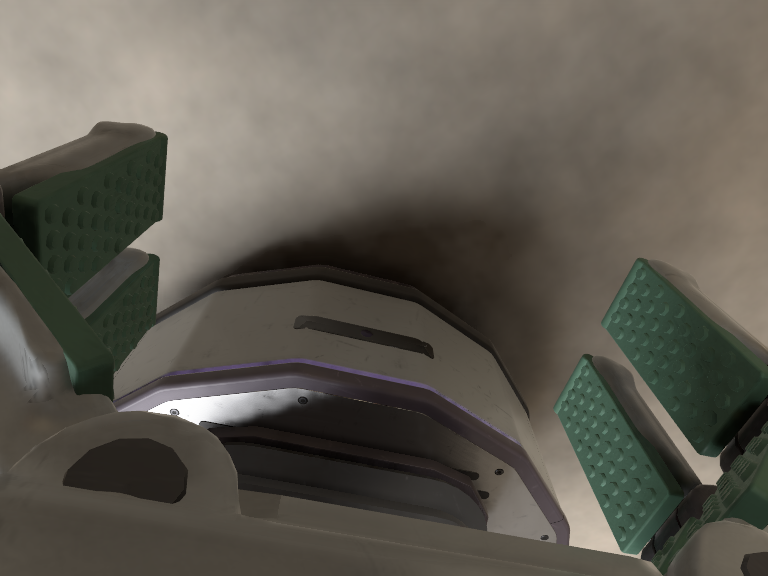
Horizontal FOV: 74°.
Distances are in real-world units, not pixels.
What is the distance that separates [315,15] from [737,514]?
560 mm

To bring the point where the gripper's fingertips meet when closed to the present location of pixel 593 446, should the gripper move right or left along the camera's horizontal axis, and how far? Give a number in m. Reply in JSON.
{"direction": "right", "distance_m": 0.051}

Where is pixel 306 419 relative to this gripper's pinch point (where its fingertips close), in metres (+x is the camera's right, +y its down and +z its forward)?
(-0.068, 0.113, 0.310)

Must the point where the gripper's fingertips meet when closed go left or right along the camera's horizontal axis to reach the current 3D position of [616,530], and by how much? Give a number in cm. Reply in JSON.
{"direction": "right", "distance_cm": 4.9}

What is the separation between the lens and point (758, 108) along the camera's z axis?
0.565 meters

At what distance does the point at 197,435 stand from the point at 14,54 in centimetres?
66.7

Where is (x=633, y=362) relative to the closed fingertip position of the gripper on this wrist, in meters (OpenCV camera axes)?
(0.057, 0.017, -0.011)

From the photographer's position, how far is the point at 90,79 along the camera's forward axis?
0.545m

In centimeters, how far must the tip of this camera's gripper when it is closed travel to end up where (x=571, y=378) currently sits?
5.7

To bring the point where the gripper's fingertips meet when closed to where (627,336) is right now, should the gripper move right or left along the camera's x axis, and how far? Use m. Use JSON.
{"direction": "right", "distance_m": 0.057}

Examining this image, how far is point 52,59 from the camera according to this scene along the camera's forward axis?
0.535 m

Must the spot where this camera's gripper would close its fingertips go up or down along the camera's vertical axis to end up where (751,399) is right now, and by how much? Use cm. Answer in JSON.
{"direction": "down", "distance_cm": 1.9}

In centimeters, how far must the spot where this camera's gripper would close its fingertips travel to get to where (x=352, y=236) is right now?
51.2

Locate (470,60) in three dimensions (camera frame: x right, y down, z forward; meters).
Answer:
(0.092, -0.241, 0.539)

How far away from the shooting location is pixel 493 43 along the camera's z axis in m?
0.531

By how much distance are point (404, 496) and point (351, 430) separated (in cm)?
7.1

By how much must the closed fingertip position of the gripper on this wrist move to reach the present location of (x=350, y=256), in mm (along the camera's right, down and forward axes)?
(-44, -41, 520)

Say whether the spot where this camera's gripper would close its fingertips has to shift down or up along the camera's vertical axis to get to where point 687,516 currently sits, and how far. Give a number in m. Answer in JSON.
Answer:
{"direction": "down", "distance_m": 0.044}

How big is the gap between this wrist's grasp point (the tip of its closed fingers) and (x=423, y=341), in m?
0.389

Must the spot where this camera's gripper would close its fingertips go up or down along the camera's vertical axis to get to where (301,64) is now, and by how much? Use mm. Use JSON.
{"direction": "up", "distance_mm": 238}
